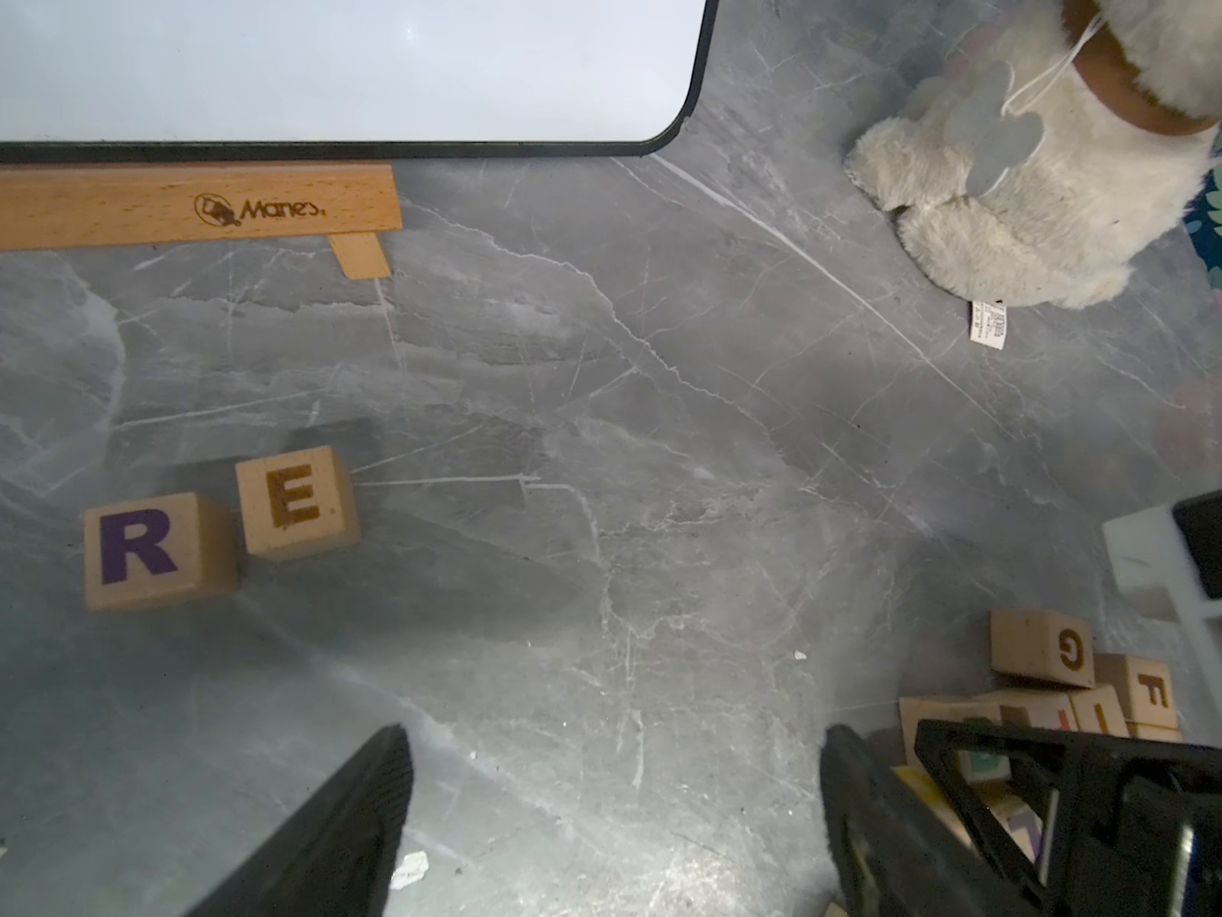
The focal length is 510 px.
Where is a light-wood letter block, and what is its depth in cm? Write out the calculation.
Position in the image: (156, 545)
Edges: (150, 498), (164, 604)
Apparent span = sqrt((164 - 150)**2 + (604 - 498)**2) = 107 px
Actual span ~ 3.1 cm
Distance from the camera = focal length * actual span / apparent span = 510 * 3.1 / 107 = 14.8 cm
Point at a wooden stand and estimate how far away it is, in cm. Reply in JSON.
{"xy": [50, 192], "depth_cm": 14.8}
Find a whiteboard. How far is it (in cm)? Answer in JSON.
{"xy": [508, 74], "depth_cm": 18.6}
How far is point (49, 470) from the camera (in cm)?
18.0
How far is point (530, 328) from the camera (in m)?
0.244
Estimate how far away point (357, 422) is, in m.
0.212
